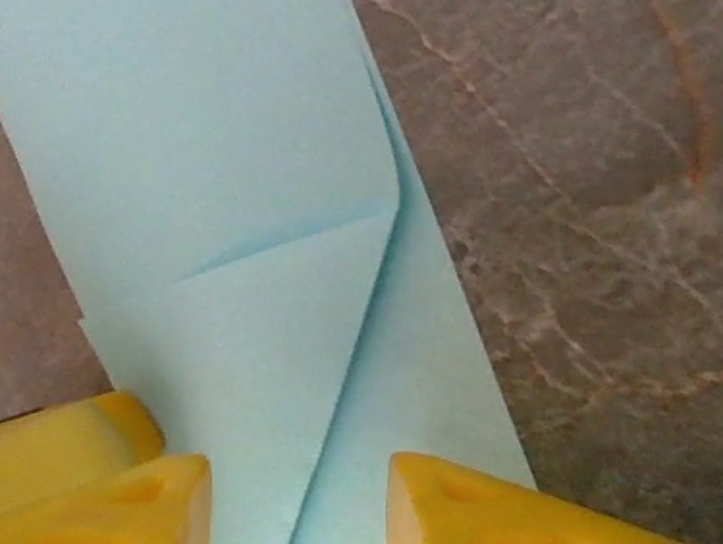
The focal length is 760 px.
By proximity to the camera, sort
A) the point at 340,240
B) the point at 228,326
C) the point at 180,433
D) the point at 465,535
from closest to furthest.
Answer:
the point at 465,535, the point at 340,240, the point at 228,326, the point at 180,433

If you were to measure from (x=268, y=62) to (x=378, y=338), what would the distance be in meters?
0.039

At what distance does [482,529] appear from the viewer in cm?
7.4

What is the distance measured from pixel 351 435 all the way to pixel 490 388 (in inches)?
1.11

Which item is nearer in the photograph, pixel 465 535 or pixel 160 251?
pixel 465 535

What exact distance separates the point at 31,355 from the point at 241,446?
0.086 meters

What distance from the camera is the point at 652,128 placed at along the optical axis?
69mm

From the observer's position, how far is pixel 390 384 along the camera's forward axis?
4.07 inches

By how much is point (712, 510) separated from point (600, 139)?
0.038 m

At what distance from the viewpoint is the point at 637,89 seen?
69mm

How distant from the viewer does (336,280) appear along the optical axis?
0.104m

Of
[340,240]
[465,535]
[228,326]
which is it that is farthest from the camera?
[228,326]

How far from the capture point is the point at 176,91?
11.3 centimetres

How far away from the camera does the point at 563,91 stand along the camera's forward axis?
0.073 metres

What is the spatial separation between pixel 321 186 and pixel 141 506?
1.78 inches

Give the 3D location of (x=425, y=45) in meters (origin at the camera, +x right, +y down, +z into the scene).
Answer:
(0.007, -0.025, 0.081)

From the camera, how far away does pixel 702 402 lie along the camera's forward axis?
0.075 metres

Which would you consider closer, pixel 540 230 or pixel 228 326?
pixel 540 230

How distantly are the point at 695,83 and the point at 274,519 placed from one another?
0.330 ft

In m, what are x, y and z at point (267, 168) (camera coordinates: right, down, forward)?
(-0.013, -0.015, 0.105)

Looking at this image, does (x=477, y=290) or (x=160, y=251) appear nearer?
(x=477, y=290)

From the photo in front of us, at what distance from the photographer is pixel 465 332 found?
0.092 m

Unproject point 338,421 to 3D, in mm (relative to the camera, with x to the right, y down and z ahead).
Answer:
(-4, 22, 114)
